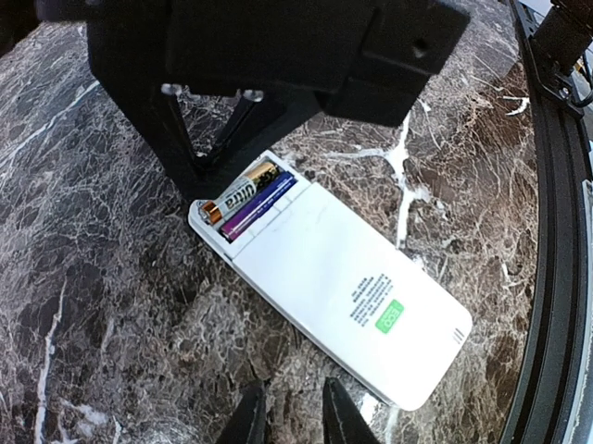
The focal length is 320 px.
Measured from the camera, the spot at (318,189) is 15cm away.
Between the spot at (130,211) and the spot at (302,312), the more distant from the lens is the spot at (130,211).
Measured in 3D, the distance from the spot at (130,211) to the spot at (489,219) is 21cm.
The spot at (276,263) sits 13cm from the camera.
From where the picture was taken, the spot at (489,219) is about 17cm away.
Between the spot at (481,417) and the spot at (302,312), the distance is 11cm.
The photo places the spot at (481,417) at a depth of 12cm.
